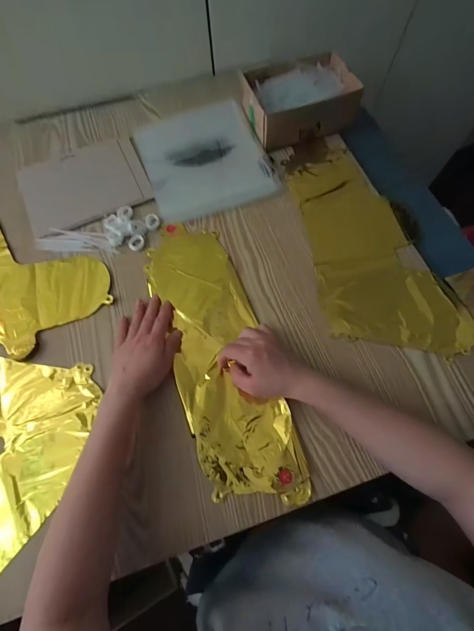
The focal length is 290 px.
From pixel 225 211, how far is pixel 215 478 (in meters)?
0.411

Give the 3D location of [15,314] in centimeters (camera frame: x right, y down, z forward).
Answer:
(-33.7, -0.2, 44.9)

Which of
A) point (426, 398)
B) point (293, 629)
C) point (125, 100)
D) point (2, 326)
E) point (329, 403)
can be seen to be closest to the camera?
point (293, 629)

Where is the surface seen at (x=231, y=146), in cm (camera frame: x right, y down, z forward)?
(-1.1, -32.2, 56.2)

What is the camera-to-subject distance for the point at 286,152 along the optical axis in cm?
55.2

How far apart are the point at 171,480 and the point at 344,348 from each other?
28.7 cm

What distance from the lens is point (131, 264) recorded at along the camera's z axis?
0.477 metres

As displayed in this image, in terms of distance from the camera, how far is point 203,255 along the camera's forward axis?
0.477 metres

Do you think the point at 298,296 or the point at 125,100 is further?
the point at 125,100

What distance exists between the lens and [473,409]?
383mm

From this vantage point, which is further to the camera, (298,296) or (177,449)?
(298,296)

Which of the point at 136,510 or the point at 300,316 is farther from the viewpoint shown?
the point at 300,316

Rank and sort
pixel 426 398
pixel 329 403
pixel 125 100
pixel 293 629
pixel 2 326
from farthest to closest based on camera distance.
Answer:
1. pixel 125 100
2. pixel 2 326
3. pixel 426 398
4. pixel 329 403
5. pixel 293 629

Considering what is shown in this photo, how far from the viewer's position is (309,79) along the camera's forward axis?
1.784ft

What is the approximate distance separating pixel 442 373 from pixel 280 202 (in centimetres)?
36.0

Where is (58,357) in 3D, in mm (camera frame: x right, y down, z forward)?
(-258, 61, 426)

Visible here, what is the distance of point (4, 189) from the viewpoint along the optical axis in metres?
0.542

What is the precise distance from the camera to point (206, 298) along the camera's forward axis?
1.472 ft

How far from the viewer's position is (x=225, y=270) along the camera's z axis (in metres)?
0.466

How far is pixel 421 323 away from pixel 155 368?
0.379 meters

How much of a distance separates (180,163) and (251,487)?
550mm

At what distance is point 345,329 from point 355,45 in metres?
0.523

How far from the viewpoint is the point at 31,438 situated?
391 mm
